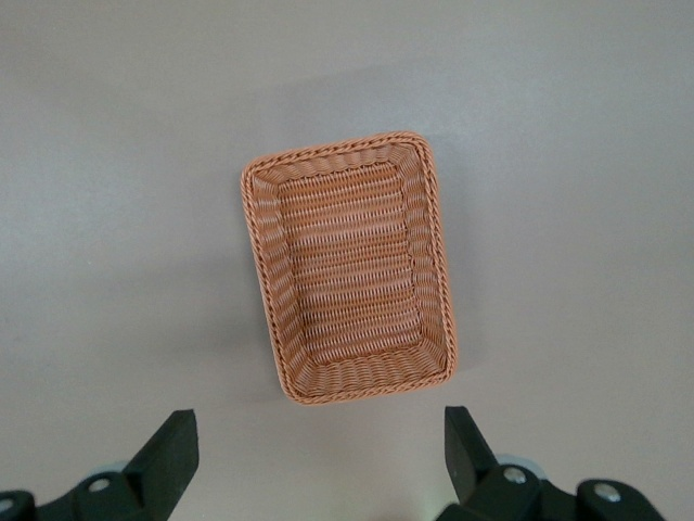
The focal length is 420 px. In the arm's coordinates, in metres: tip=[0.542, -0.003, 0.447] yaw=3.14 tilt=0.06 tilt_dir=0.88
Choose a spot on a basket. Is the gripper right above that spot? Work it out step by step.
Basket: pixel (343, 217)
Going straight down, the gripper lands at: (351, 252)
Error right in the image ≈ -0.011 m
Error up in the image ≈ 0.050 m
Image right, in the arm's axes = (cos(yaw), sin(yaw)) = (cos(3.14), sin(3.14)) = (-1.000, 0.002)
Image up, in the arm's axes = (-sin(yaw), cos(yaw)) = (-0.002, -1.000)
Move = error right × image right + error up × image up = -0.011 × (-1.000, 0.002) + 0.050 × (-0.002, -1.000) = (0.011, -0.050) m
New position = tip + move = (0.542, -0.003) + (0.011, -0.050) = (0.553, -0.053) m
Length of the move = √(0.011² + (-0.050)²) = 0.051 m
Lined up (within 0.02 m)? 0.051 ≥ 0.02, so no
